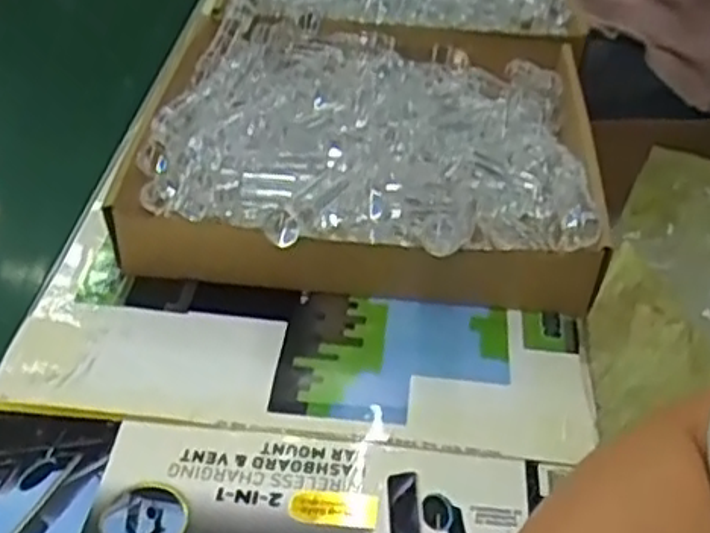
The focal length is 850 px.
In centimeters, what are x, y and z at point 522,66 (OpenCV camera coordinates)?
(13.7, -16.3, 69.0)

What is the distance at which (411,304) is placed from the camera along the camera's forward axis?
1.763ft

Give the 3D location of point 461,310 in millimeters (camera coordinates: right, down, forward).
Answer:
(67, 28, 534)

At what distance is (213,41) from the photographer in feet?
2.272

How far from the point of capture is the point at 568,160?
56.7cm

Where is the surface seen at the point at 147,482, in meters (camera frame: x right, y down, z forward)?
(-0.105, 0.110, 0.435)

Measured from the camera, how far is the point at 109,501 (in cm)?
42.6

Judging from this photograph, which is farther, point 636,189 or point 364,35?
point 636,189

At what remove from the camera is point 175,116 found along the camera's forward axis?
1.917 ft

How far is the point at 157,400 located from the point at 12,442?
0.076 meters

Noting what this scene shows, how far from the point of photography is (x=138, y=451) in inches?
17.63

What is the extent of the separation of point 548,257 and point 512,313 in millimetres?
52

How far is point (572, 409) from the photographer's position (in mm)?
478

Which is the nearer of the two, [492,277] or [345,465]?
[345,465]

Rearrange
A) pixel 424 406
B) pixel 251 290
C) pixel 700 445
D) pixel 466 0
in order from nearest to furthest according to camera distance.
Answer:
1. pixel 700 445
2. pixel 424 406
3. pixel 251 290
4. pixel 466 0

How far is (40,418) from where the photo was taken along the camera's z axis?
1.520ft

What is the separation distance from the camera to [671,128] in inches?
32.91

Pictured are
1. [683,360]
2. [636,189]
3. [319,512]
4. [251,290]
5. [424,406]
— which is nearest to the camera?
[319,512]

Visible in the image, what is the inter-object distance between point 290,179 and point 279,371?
0.120 metres

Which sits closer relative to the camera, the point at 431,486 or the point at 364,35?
the point at 431,486

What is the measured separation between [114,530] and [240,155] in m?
0.238

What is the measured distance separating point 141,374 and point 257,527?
12.0 cm

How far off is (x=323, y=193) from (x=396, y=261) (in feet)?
0.206
